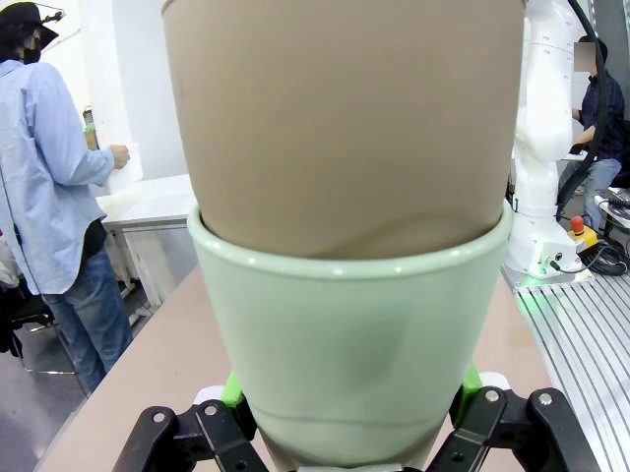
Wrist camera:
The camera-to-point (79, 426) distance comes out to 0.350m.
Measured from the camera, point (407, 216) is 0.059m away.
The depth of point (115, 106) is 1.631m.
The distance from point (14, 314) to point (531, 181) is 2.569m.
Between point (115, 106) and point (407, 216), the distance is 2.055m.
